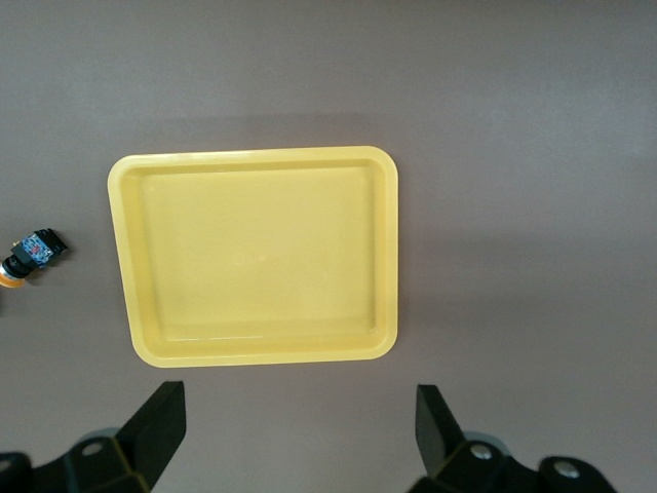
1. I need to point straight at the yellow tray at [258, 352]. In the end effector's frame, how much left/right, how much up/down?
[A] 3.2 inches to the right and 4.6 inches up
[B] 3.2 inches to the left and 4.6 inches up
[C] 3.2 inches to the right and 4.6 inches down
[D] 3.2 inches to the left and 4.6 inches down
D
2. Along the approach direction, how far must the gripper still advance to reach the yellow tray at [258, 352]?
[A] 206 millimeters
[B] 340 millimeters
B
